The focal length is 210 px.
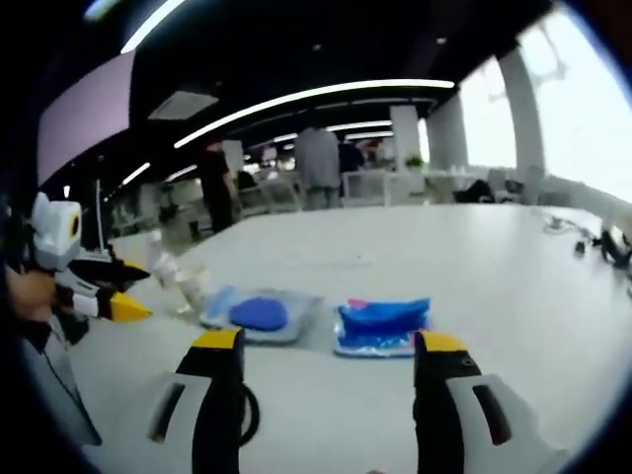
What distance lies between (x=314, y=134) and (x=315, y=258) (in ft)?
5.977

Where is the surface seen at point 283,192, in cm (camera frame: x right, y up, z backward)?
(-51.3, 59.6, -247.7)

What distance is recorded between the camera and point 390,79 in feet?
9.572

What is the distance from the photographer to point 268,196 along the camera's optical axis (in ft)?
8.415

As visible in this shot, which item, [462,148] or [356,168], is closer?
[356,168]

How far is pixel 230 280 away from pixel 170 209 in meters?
5.254

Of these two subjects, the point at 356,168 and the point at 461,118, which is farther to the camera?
the point at 461,118

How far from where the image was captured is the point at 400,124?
460.8cm

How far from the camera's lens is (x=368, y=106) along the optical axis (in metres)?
4.570

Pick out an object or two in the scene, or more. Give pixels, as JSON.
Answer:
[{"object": "dark ceiling", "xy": [296, 39]}]

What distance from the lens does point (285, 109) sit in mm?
4292

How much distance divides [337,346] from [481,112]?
4.115m

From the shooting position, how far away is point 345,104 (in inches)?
168.49

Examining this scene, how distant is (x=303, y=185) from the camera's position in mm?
2147

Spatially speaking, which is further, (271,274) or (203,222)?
(203,222)

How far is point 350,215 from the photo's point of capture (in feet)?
2.949

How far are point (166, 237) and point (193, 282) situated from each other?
483.8 cm

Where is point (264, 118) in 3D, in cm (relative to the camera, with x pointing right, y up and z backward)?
(-152.8, 304.0, -438.0)
